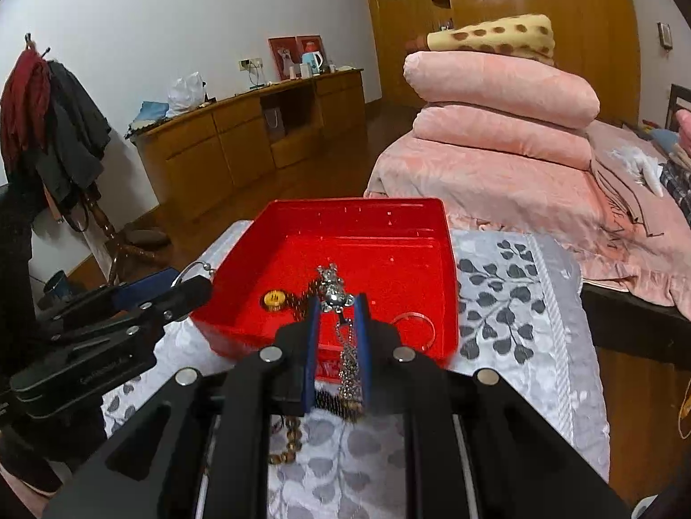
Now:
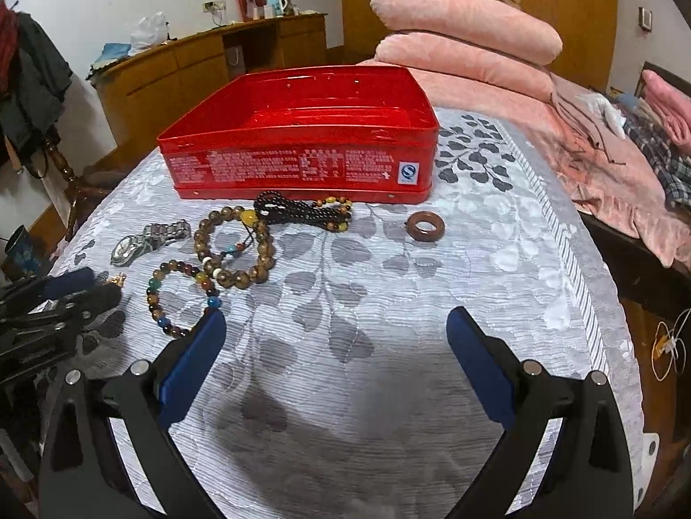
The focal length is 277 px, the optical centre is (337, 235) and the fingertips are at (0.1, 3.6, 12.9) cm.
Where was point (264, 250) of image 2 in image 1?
[293, 439]
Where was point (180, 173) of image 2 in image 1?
[214, 342]
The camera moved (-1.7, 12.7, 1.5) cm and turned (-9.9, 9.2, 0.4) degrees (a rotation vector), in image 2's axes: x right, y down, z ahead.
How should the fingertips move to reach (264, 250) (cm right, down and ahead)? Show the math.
Same point in image 1: (293, 439)
Lens distortion: too large to triangulate
Estimated depth ≈ 18.7 cm
Right of the camera = (x - centre x) · depth / focal length = (264 - 337) · 18.7 / 277 = -4.9 cm
Down from the camera = (y - centre y) · depth / focal length = (250 - 235) · 18.7 / 277 = 1.0 cm
From the fingertips = (right, down, depth) - fingertips = (-4.9, 1.0, 18.7) - (0.1, 3.6, 12.9) = (-5.0, -2.6, 5.8) cm
Between the fingers? no
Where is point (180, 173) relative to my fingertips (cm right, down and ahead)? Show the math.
Same point in image 1: (214, 342)
Lens distortion: too large to triangulate
Estimated depth ≈ 22.5 cm
Right of the camera ≈ -14.7 cm
Down from the camera ≈ -5.8 cm
From the fingertips = (right, down, depth) - fingertips = (-14.7, -5.8, 22.5) - (0.1, 3.6, 12.9) = (-14.8, -9.4, 9.6) cm
Between the fingers? no
